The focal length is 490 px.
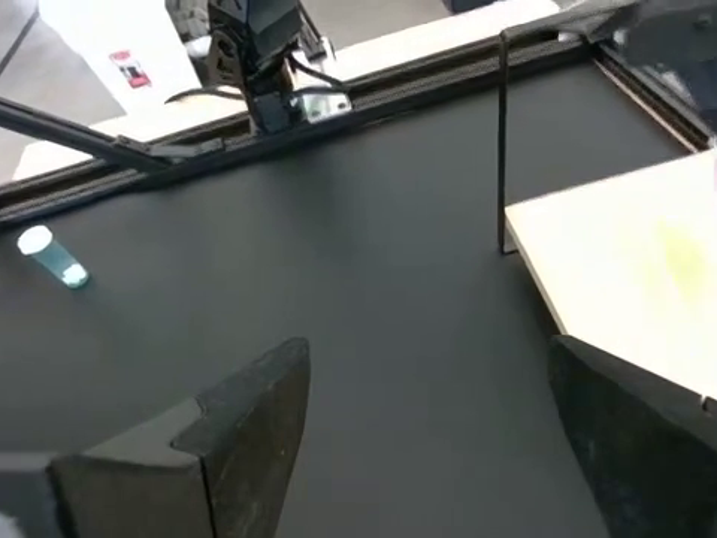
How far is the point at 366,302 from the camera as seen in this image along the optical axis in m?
0.389

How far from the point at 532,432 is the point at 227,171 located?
41.2 centimetres

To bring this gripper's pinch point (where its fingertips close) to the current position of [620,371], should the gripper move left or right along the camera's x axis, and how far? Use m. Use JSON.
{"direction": "right", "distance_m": 0.030}

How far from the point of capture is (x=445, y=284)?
382 millimetres

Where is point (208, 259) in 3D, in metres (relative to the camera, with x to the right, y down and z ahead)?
(-0.141, -0.009, 0.461)

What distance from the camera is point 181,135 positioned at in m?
0.580

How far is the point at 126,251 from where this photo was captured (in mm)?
494

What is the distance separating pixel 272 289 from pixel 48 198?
1.089 feet

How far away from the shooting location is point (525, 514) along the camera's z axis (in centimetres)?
26.9

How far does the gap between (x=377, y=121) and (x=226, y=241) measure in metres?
0.213

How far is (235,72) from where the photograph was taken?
48.3 cm

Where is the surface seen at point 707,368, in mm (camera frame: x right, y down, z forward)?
(193, 55, 256)

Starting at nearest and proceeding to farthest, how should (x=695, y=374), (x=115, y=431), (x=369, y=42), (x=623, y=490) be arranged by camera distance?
(x=623, y=490) < (x=695, y=374) < (x=115, y=431) < (x=369, y=42)

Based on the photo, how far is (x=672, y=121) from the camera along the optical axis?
0.435 metres

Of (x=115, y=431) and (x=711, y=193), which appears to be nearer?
(x=711, y=193)

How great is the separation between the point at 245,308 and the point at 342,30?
2.577m

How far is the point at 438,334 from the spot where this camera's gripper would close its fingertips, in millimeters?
253

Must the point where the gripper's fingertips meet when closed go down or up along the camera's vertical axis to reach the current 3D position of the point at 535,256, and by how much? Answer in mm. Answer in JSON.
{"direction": "up", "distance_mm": 28}

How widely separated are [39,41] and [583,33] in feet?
12.693

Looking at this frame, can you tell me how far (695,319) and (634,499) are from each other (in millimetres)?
255

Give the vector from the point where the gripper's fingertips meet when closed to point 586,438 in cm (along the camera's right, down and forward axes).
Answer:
(2.7, 1.2, -2.1)

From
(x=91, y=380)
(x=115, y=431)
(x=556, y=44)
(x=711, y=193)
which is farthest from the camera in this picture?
(x=556, y=44)

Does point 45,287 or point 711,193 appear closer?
point 711,193

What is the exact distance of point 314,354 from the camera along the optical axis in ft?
1.210

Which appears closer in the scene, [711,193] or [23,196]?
[711,193]

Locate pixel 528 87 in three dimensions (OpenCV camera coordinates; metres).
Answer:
(0.187, -0.200, 0.523)

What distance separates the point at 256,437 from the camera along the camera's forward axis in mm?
73
